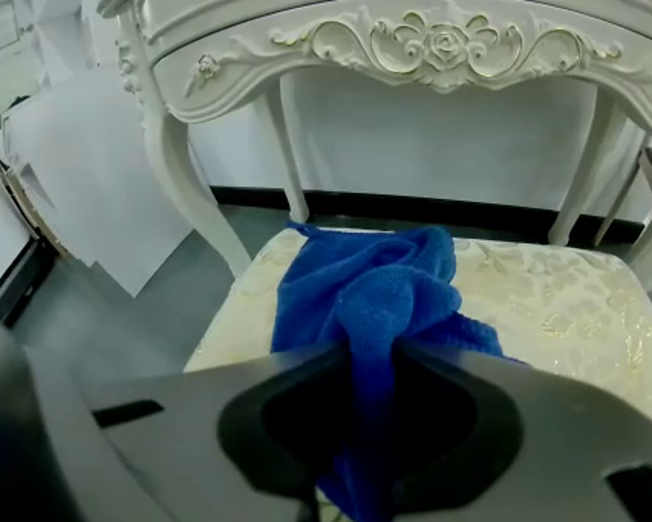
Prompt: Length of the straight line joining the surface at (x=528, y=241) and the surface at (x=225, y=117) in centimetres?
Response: 119 centimeters

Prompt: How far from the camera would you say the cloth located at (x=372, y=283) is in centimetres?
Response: 11 centimeters

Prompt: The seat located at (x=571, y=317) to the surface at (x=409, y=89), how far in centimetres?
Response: 62 centimeters

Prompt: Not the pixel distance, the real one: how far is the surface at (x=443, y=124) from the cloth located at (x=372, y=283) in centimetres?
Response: 62 centimeters

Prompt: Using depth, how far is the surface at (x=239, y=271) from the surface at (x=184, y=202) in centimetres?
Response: 23 centimeters

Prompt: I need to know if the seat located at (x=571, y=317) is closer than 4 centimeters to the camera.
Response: no

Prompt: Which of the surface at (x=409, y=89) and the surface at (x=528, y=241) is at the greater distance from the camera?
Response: the surface at (x=528, y=241)

